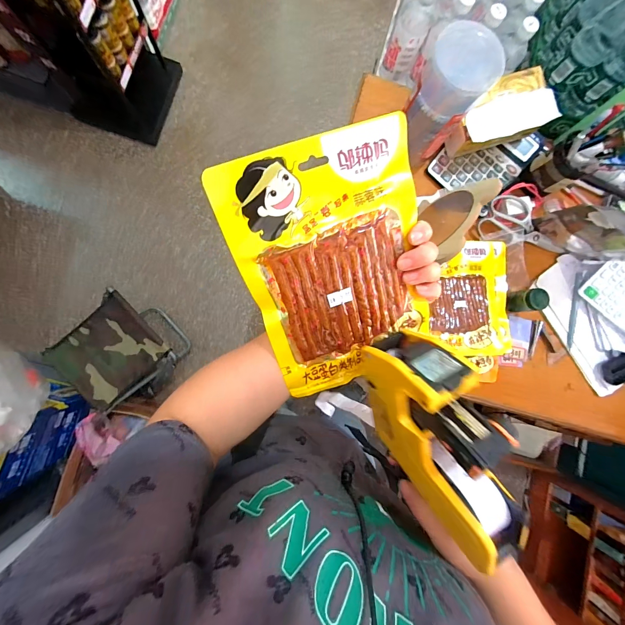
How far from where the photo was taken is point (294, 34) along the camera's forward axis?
4.610 ft

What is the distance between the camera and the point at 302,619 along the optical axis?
155 mm

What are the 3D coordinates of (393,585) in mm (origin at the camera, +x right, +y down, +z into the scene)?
(55, 186, 204)

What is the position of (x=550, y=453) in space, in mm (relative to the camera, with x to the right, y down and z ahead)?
(921, 544, 1155)

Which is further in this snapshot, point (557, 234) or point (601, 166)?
point (557, 234)

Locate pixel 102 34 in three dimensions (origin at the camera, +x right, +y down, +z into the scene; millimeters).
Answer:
(-646, -854, 916)

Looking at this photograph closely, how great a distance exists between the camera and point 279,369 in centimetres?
28.6

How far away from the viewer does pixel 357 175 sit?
0.236 m

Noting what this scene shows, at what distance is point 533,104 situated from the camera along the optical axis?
508 millimetres

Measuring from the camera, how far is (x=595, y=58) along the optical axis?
19.93 inches

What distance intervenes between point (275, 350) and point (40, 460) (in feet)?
3.129

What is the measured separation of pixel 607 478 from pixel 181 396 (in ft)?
5.367

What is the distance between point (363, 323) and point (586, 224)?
47.8cm

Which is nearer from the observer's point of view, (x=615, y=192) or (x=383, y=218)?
(x=383, y=218)

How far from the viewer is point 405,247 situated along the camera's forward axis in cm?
26.4

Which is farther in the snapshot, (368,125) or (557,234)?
(557,234)

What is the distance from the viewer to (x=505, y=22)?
1.920 ft

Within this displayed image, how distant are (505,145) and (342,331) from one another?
602mm

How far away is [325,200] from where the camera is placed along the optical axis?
0.238 m

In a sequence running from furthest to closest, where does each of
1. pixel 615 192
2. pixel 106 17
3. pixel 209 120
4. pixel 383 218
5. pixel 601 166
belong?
pixel 209 120 > pixel 106 17 > pixel 615 192 > pixel 601 166 > pixel 383 218

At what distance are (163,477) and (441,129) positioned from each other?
0.596 meters

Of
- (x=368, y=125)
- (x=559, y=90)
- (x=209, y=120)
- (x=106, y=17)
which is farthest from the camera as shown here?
(x=209, y=120)

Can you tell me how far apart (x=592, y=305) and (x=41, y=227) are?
5.732 feet
